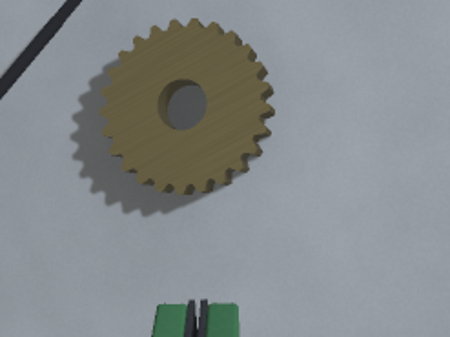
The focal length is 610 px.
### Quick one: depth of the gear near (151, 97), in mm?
Estimated at 168 mm.

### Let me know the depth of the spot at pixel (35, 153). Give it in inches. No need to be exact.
7 in, roughly.

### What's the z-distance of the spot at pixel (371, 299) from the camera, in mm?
The camera is 160 mm from the spot at pixel (371, 299).

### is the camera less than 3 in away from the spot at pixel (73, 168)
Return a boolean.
false

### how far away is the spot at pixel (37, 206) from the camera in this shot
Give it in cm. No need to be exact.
Roughly 18 cm.

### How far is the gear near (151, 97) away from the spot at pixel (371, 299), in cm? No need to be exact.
It comes to 8 cm.

